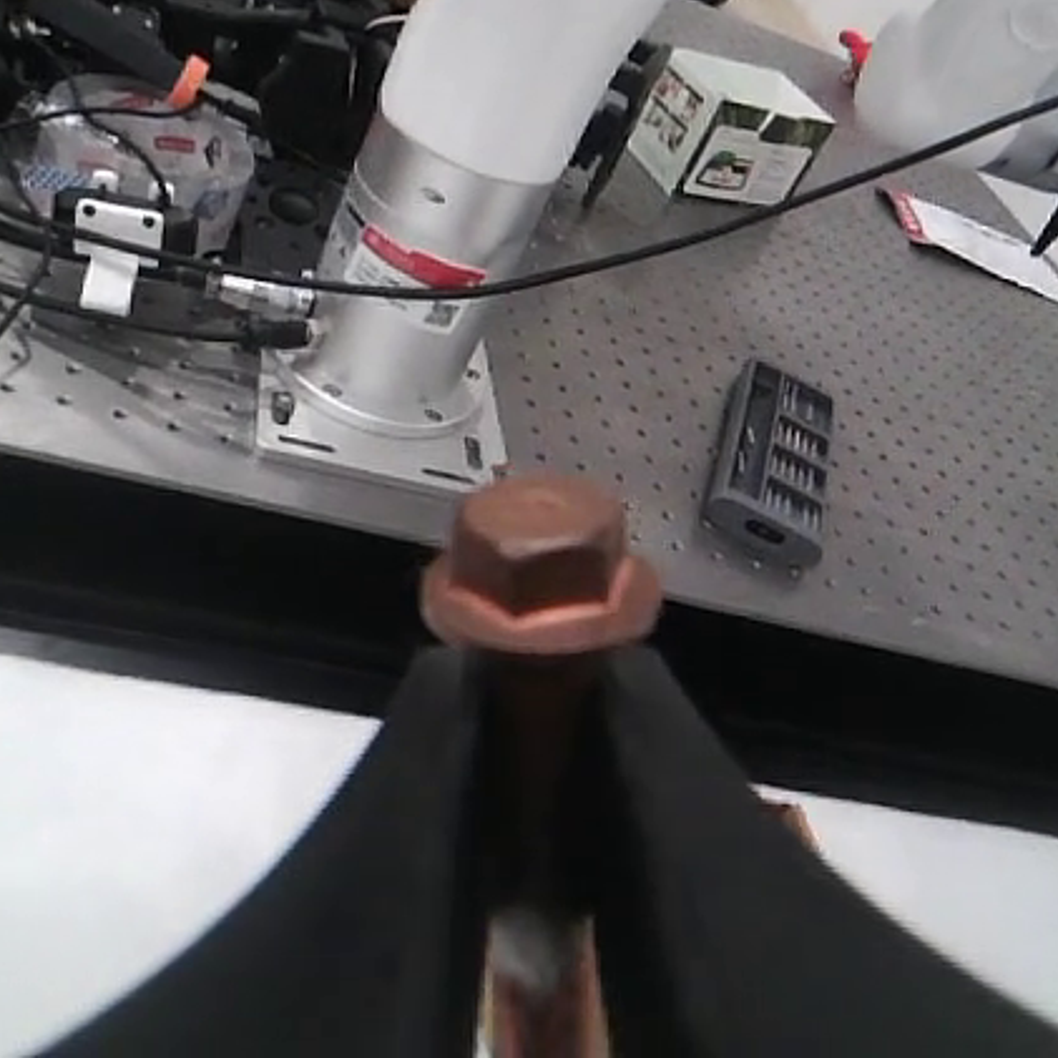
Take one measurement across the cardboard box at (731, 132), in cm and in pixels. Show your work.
Actual span ≈ 12.7 cm
Opposite edges: (703, 197), (760, 68)
Apparent span = √((760 - 703)² + (197 - 68)²) = 141 px
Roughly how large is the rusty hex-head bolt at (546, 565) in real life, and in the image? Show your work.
Actual span ≈ 1.9 cm
Opposite edges: (430, 565), (649, 565)
Apparent span = 649 - 430 = 219 px
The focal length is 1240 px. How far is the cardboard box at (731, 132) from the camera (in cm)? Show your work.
Distance = focal length × actual span / apparent span = 1240 × 12.7 / 141 = 111.7 cm
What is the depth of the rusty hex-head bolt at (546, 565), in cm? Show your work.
Distance = focal length × actual span / apparent span = 1240 × 1.9 / 219 = 10.8 cm
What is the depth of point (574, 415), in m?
0.73
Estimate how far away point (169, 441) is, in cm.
57.5
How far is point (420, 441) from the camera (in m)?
0.64
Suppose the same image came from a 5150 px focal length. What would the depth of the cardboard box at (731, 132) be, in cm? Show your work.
Distance = focal length × actual span / apparent span = 5150 × 12.7 / 141 = 463.9 cm
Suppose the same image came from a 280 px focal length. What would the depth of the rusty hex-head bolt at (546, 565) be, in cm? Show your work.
Distance = focal length × actual span / apparent span = 280 × 1.9 / 219 = 2.4 cm
